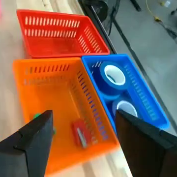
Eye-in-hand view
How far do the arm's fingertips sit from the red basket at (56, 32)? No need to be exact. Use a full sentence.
Measured from the fingertips, the red basket at (56, 32) is 0.28 meters away.
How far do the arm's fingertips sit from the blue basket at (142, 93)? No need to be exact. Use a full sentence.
Measured from the fingertips, the blue basket at (142, 93) is 0.22 meters away.
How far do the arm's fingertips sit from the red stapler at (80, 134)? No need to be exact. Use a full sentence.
Measured from the fingertips, the red stapler at (80, 134) is 0.14 meters away.
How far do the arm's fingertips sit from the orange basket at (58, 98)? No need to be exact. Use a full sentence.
Measured from the fingertips, the orange basket at (58, 98) is 0.17 meters away.
